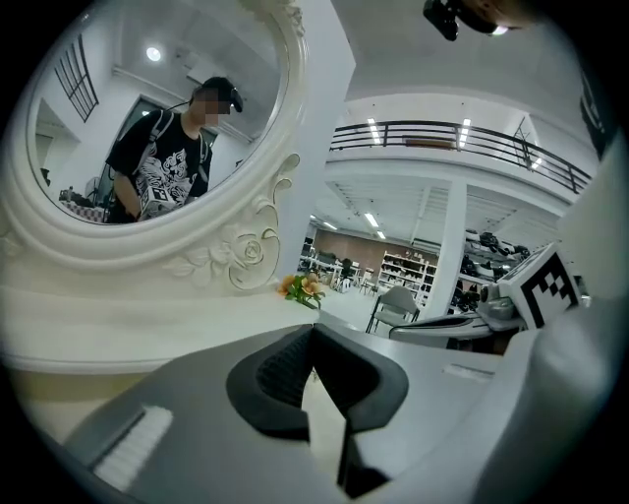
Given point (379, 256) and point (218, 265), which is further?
point (379, 256)

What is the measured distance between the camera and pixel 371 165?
2.12 metres

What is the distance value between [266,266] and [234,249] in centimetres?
8.7

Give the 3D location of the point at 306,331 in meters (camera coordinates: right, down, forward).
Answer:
(-0.006, 0.056, 0.096)

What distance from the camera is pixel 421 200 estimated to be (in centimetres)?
250.9

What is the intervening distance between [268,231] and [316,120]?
0.36 metres

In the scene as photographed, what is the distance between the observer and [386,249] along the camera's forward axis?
459.7 centimetres

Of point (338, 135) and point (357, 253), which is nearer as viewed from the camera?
point (338, 135)

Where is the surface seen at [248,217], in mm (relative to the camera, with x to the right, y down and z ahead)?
(-118, -61, 248)

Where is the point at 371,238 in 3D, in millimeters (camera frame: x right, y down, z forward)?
(1926, -422, 4758)

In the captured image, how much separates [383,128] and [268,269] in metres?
3.44

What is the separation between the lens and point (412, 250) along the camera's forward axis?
4306 millimetres

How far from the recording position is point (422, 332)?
0.378 ft

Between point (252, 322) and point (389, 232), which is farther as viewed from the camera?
point (389, 232)

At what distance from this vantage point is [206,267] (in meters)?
0.21

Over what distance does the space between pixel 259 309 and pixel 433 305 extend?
2056mm

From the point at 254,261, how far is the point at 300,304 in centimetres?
14.4

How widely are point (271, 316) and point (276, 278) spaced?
122 mm

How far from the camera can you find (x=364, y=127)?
7.890 feet

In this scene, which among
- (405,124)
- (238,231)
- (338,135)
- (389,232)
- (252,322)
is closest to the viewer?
(252,322)

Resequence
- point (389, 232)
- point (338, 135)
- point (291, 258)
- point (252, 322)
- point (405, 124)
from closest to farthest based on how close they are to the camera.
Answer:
1. point (252, 322)
2. point (291, 258)
3. point (405, 124)
4. point (338, 135)
5. point (389, 232)

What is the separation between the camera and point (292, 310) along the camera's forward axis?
285mm

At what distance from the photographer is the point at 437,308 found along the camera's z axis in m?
1.43
